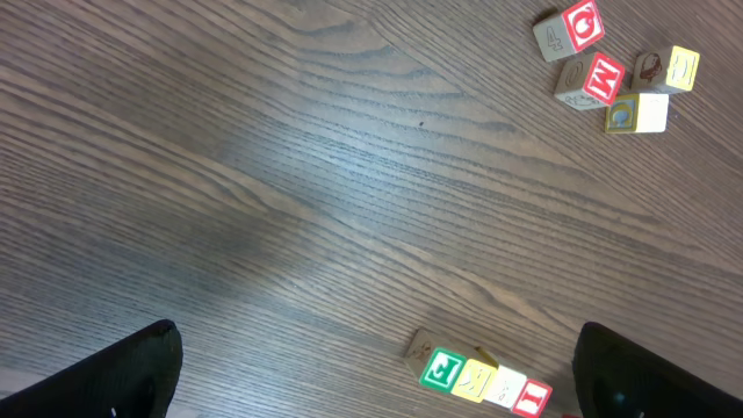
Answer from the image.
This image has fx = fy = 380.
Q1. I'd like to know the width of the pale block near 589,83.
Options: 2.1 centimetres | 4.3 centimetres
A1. 4.3 centimetres

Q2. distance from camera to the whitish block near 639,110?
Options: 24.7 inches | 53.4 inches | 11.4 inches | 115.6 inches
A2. 11.4 inches

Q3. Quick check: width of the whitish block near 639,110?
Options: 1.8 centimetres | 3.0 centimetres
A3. 3.0 centimetres

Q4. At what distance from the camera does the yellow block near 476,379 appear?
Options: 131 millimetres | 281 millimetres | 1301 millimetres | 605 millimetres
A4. 281 millimetres

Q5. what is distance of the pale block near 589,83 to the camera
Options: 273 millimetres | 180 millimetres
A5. 273 millimetres

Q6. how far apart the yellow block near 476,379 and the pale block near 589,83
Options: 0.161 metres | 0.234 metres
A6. 0.234 metres

